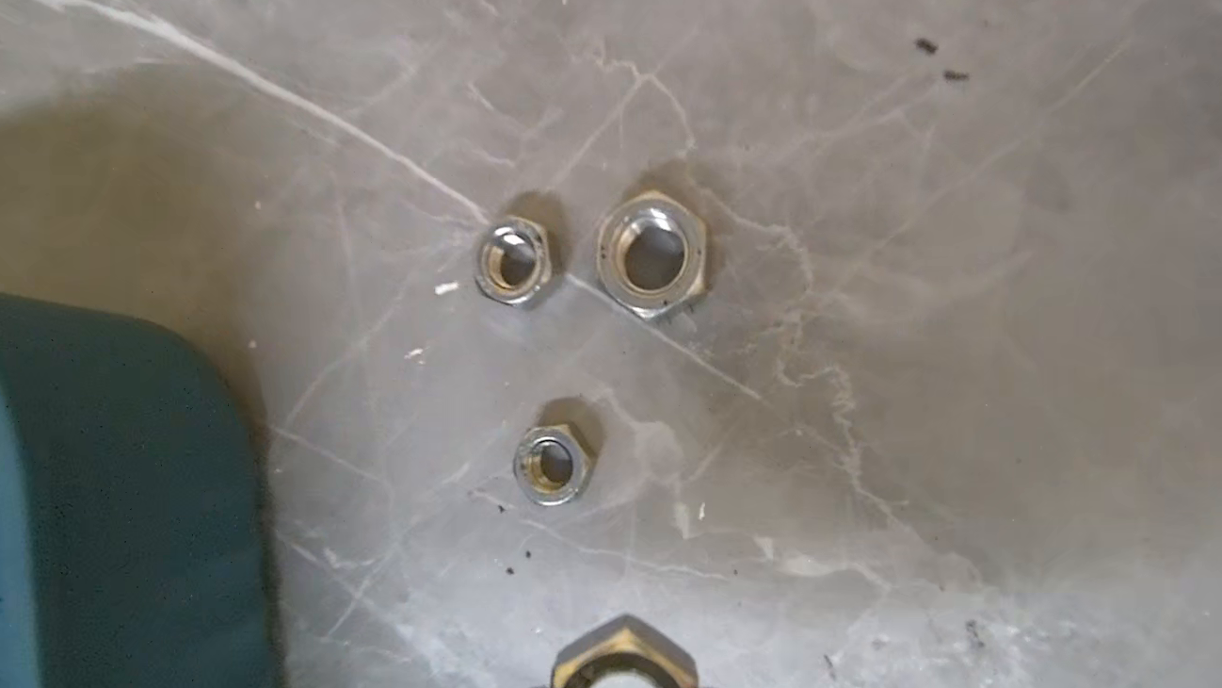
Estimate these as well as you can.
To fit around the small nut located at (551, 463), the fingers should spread 0.018 m.
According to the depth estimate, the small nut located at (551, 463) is 0.153 m from the camera.
